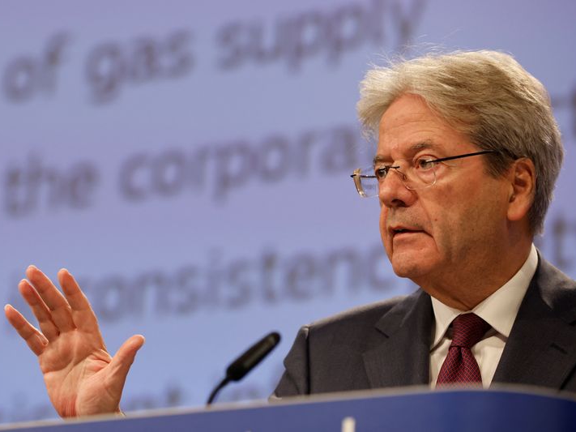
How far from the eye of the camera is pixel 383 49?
742 cm

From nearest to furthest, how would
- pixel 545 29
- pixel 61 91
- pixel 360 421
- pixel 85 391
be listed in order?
1. pixel 360 421
2. pixel 85 391
3. pixel 545 29
4. pixel 61 91

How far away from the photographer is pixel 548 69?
703 cm

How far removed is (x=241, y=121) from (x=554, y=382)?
3433 millimetres

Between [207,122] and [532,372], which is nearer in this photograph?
[532,372]

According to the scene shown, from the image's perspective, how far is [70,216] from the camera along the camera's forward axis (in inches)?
325

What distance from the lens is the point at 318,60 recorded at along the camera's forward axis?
25.4ft

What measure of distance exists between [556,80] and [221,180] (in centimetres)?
147

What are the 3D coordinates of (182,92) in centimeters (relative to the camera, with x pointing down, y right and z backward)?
(-49, -42, -820)

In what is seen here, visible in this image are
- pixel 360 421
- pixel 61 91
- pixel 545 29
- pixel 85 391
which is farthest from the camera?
pixel 61 91

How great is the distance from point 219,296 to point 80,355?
109 inches

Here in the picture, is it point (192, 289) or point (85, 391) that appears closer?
point (85, 391)

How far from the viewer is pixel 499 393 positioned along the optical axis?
120 inches

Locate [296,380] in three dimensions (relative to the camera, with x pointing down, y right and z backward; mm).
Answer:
(414, 22, -5211)

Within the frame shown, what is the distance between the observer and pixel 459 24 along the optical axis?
287 inches

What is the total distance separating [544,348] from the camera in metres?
4.75

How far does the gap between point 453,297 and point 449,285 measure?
2.4 inches

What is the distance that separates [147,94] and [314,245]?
50.5 inches

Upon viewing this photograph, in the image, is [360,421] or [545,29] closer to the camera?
[360,421]

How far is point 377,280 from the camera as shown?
23.3 ft

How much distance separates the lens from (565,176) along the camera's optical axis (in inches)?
268

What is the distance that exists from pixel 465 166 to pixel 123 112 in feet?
11.4

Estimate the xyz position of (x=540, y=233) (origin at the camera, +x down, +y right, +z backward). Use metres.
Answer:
(0.04, 0.66, -5.42)
